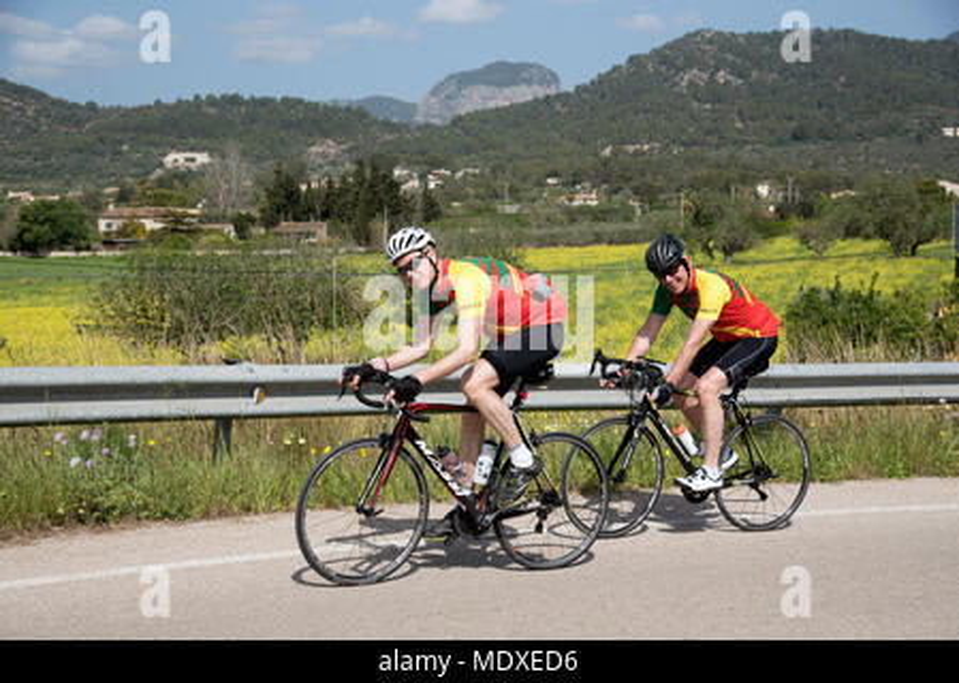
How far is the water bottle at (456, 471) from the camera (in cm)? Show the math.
Edges: (439, 446), (469, 491)
True span ≈ 29.4 cm
Span in the image = √((469 − 439)² + (491 − 446)²) = 54 px
Focal length ≈ 1020 px
Distance from the camera = focal length × true span ÷ span in the image = 1020 × 29.4 ÷ 54 = 555.3 cm
